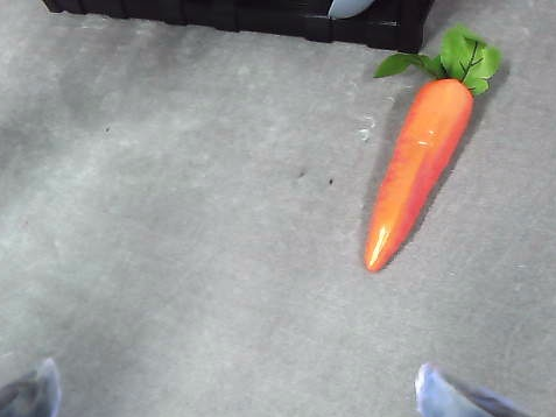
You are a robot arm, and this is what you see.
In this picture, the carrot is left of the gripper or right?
Right.
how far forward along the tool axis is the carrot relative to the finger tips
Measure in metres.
0.281 meters.
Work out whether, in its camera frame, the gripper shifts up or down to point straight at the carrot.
Up.
